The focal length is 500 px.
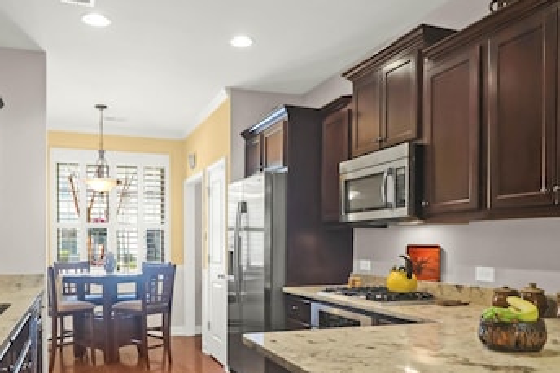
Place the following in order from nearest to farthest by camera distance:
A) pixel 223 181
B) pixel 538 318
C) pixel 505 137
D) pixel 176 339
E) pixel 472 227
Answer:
pixel 538 318 < pixel 505 137 < pixel 472 227 < pixel 223 181 < pixel 176 339

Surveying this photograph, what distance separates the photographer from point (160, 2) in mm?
3292

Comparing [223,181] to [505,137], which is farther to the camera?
[223,181]

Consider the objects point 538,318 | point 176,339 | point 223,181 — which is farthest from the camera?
point 176,339

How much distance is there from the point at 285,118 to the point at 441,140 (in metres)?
1.70

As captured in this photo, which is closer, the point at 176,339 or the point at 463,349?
the point at 463,349

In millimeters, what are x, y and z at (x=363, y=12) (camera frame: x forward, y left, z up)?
(3480, -554, 1148)

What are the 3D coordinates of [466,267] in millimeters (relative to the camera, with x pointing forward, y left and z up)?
(3097, -1155, -516)

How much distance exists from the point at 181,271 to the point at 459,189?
15.8 ft

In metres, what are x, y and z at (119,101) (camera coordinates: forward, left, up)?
(5.49, 1.76, 0.91)

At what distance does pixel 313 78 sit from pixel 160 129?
8.74 feet

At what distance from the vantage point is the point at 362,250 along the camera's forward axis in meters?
4.29

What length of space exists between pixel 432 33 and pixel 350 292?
1755mm

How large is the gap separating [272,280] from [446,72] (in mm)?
2089

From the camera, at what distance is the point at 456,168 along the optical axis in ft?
9.15

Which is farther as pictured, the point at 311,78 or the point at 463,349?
the point at 311,78

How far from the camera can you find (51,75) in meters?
4.67

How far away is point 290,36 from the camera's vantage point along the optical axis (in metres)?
3.87

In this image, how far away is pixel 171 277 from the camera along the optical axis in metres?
5.02

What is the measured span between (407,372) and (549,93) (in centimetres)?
157

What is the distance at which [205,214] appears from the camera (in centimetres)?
592

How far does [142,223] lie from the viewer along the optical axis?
6.86 metres

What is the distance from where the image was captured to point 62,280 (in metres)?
5.10
